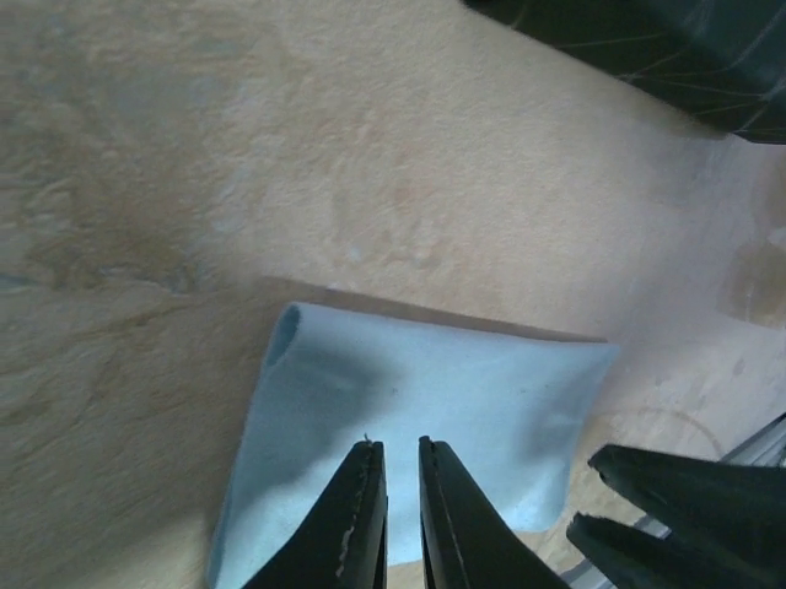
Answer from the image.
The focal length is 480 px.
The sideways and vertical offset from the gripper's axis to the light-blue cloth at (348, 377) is 1.1 cm to the left and 1.4 cm up.
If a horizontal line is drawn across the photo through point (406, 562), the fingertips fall above it.
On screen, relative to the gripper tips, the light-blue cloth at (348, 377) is higher.
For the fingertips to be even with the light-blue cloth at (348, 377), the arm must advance 1.0 cm.
